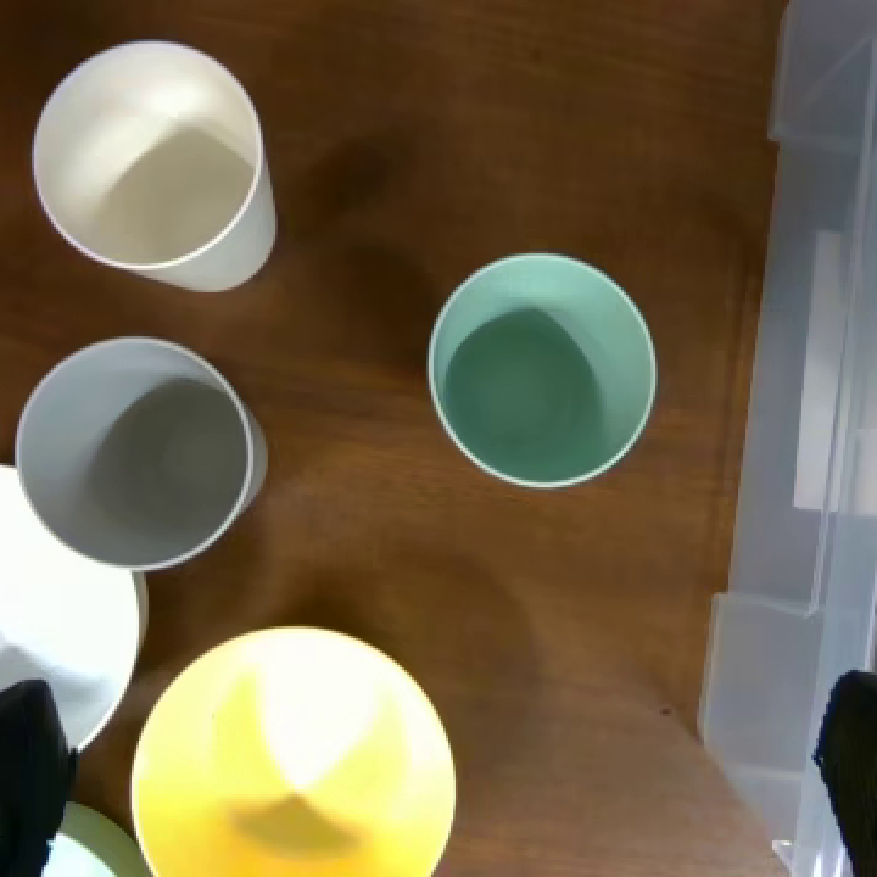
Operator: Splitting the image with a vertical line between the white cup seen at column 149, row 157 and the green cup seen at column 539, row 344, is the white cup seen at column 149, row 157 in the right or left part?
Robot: Left.
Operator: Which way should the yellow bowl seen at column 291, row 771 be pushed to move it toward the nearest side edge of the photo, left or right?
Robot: Left.
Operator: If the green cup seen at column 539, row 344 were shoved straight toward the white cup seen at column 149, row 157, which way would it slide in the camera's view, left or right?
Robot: Left.
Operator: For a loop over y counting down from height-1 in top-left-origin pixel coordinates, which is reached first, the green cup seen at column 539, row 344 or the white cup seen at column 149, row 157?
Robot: The green cup.
